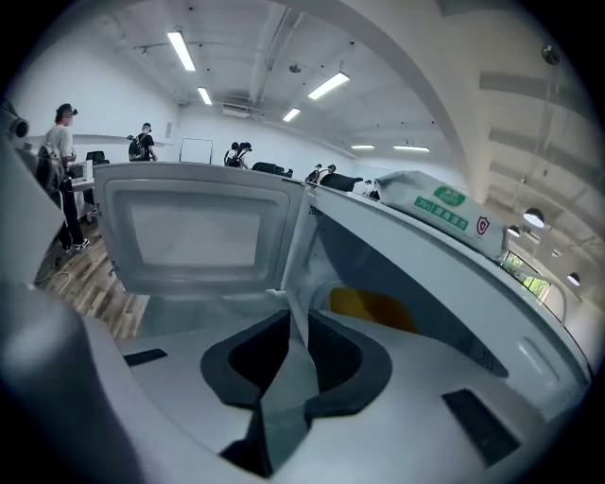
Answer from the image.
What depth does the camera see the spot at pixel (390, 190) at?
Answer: about 0.150 m
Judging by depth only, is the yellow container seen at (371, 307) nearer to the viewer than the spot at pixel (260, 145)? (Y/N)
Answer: Y
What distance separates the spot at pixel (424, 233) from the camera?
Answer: about 0.077 m
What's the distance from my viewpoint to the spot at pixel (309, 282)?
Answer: about 0.321 m
